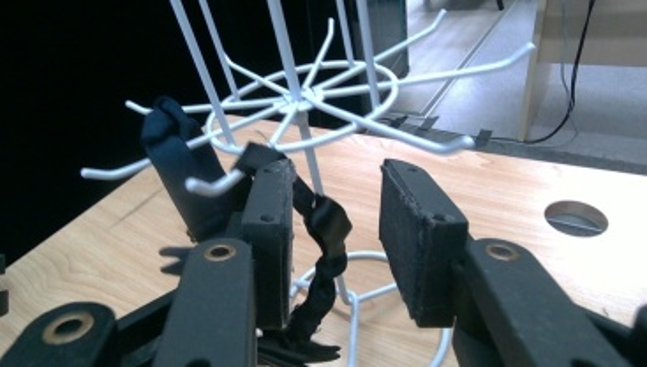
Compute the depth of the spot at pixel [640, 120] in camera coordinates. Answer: about 5.0 feet
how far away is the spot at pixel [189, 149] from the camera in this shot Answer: about 0.6 feet
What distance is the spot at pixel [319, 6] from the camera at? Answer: about 4.2 feet
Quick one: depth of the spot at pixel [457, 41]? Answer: about 8.2 feet
